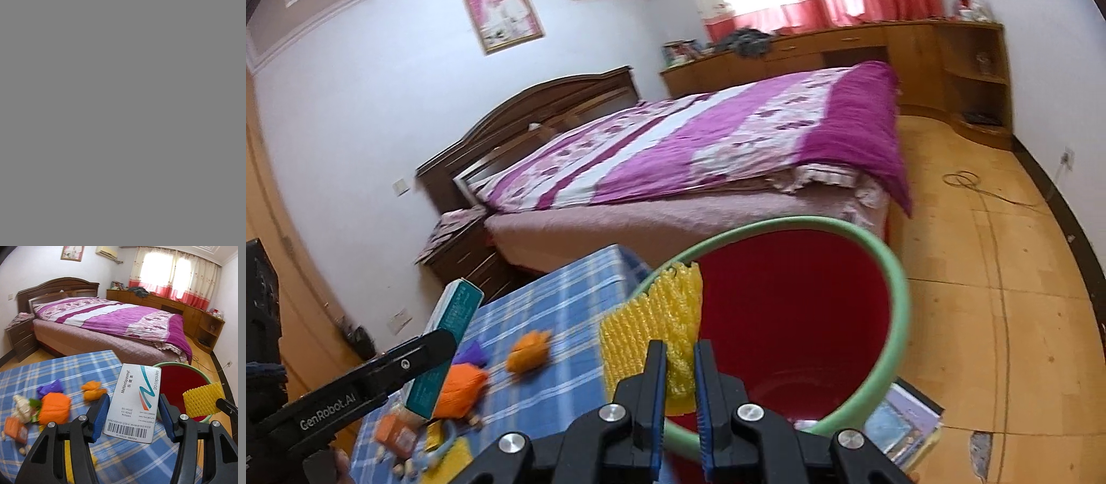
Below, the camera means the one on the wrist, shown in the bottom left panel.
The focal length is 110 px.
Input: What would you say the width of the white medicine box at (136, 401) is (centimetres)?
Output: 4.8 centimetres
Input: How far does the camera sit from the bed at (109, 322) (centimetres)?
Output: 85.3 centimetres
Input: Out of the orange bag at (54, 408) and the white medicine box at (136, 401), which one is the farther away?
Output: The orange bag
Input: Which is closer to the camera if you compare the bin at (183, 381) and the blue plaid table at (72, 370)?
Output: The blue plaid table
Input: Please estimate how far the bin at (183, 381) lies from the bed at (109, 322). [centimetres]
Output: 72.9 centimetres
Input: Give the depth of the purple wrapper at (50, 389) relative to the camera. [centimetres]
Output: 22.7 centimetres
